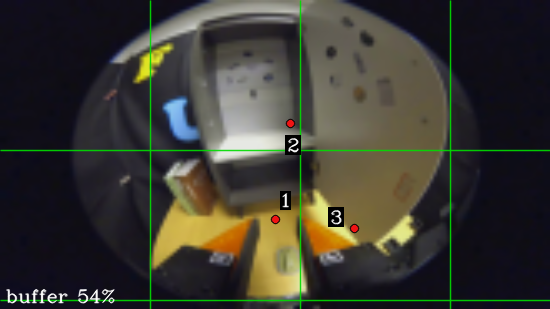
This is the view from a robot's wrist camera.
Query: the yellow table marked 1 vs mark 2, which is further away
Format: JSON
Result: {"answer": "mark 2"}
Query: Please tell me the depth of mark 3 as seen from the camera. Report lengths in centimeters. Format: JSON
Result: {"answer_cm": 27.2}
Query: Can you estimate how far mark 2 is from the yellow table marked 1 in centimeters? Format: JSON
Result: {"answer_cm": 51.7}
